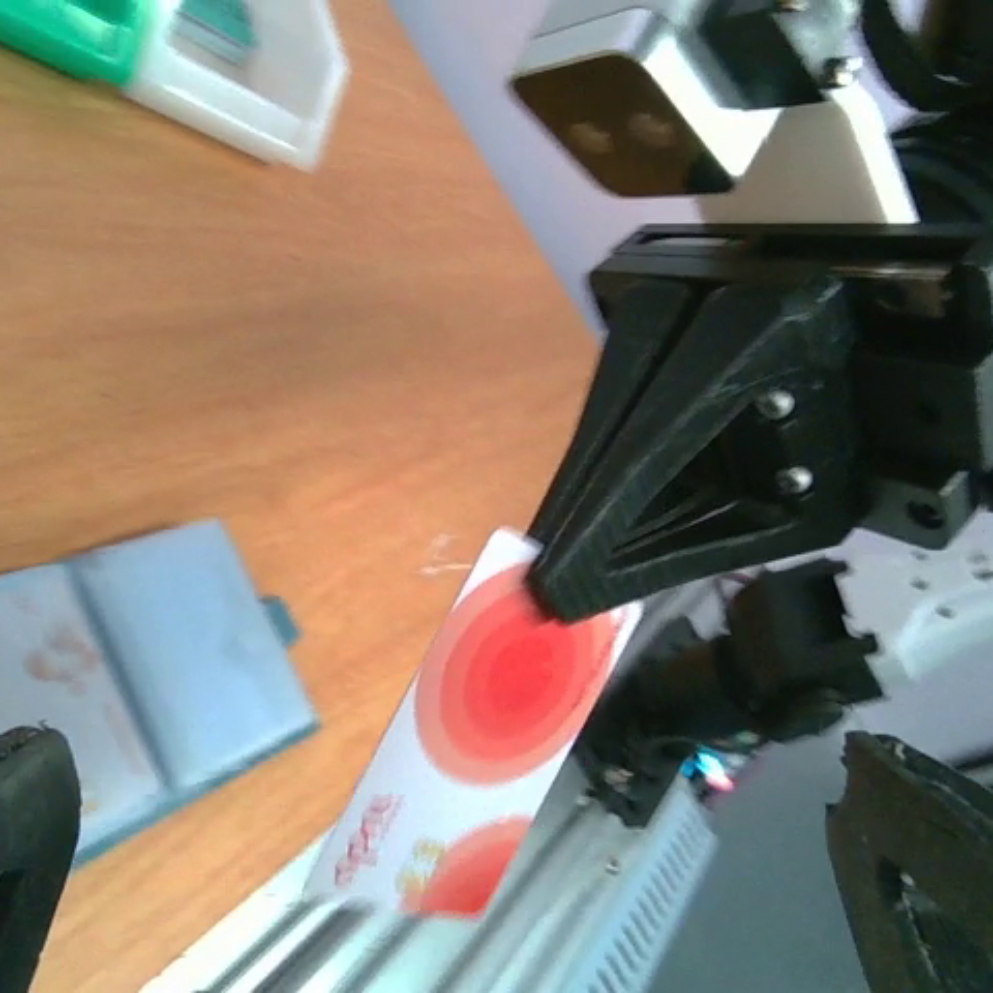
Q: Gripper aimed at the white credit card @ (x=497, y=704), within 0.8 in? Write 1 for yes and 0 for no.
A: 0
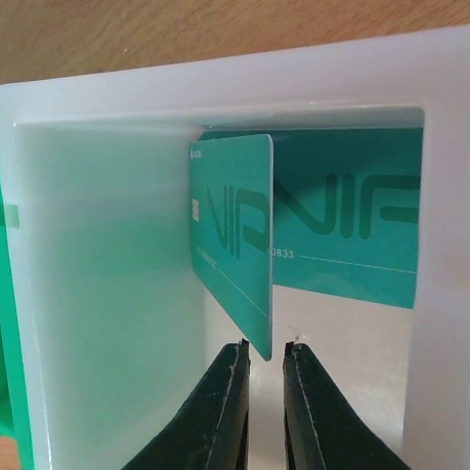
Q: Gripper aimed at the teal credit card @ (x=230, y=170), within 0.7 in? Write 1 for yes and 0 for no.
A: 0
